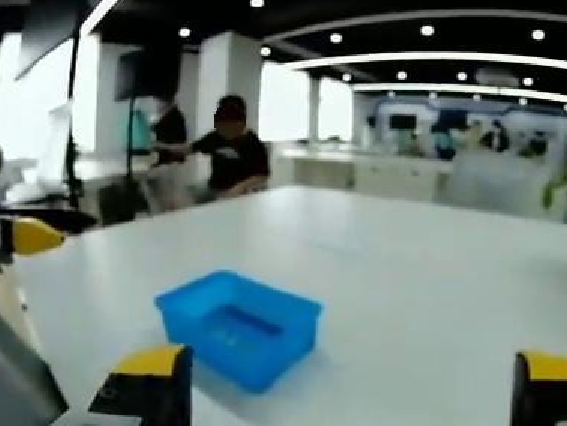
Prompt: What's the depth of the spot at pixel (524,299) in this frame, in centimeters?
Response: 38.7 cm.

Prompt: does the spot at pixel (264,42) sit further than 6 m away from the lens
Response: No.

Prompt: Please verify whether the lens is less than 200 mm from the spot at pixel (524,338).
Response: No.

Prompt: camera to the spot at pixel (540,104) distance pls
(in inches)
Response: 137.5 in.

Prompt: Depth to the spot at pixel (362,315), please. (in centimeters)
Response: 41.0 cm.

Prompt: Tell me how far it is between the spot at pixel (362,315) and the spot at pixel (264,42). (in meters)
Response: 4.658 m.

